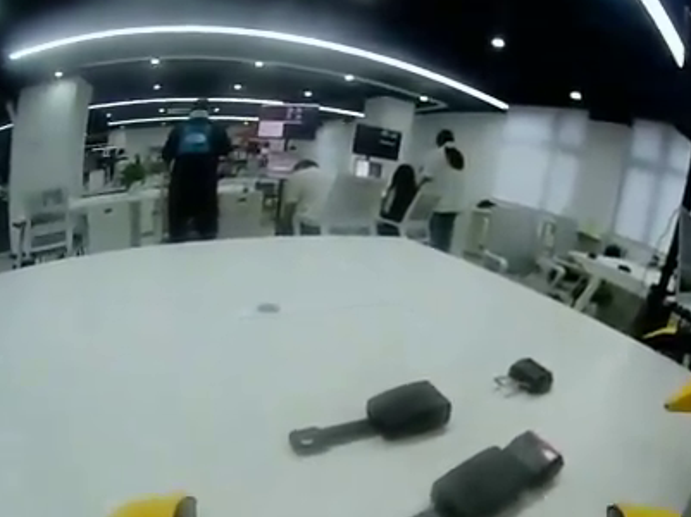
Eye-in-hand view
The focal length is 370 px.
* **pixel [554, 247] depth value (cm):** 280
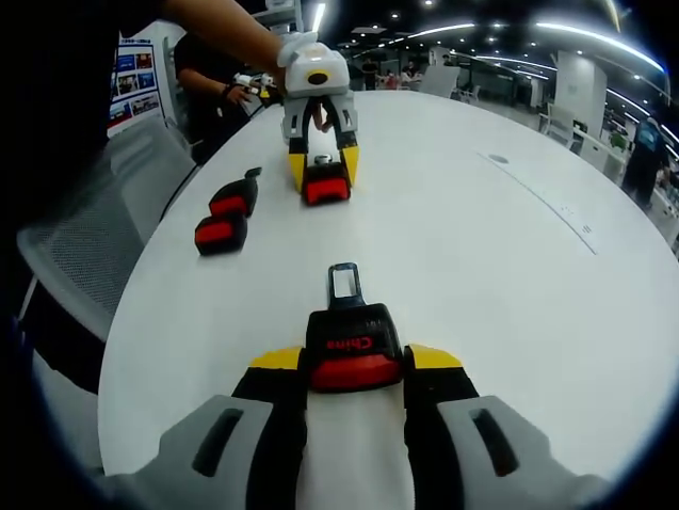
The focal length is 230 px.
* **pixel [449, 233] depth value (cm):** 20
